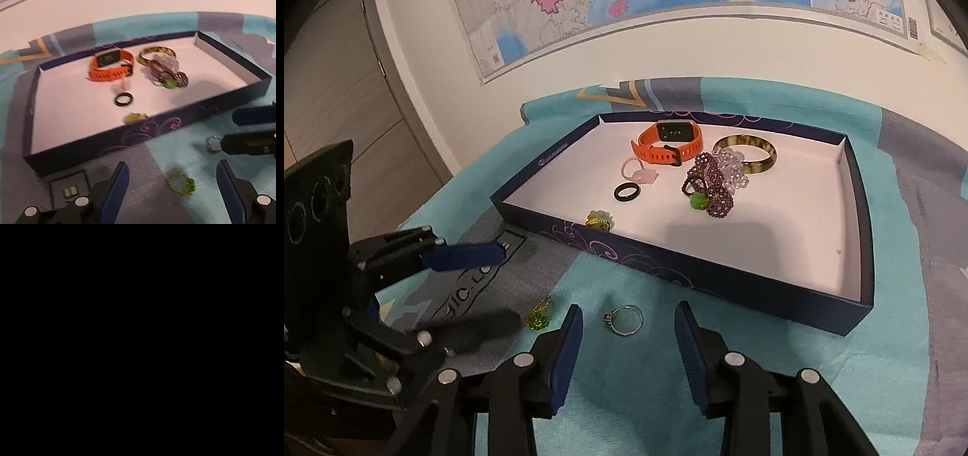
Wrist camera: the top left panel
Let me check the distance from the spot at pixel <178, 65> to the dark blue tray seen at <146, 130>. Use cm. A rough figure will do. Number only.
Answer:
13
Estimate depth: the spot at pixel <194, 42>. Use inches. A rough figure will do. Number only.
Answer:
13
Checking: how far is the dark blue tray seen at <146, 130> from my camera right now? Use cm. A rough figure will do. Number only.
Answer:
17
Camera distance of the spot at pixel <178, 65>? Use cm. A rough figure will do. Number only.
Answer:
26
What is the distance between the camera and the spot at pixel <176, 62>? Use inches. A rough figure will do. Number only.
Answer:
10
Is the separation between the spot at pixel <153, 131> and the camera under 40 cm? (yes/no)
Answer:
Yes
